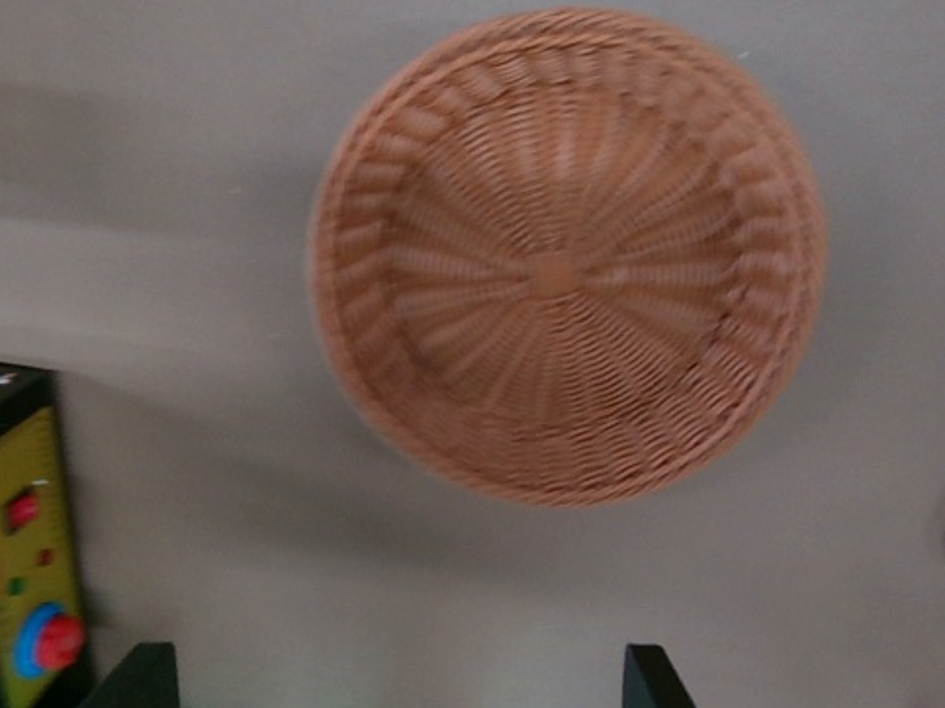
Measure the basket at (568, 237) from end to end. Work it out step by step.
Actual span ≈ 28.9 cm
Edges: (312, 257), (824, 257)
Span in the image = 824 - 312 = 512 px
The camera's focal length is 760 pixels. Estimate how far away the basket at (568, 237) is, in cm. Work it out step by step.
Distance from the camera = focal length × actual span / span in the image = 760 × 28.9 / 512 = 42.9 cm
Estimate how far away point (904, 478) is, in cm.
52.2
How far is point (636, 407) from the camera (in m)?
0.51
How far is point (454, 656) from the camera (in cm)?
63.6
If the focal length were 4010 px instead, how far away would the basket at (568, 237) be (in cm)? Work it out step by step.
Distance from the camera = focal length × actual span / span in the image = 4010 × 28.9 / 512 = 226.3 cm
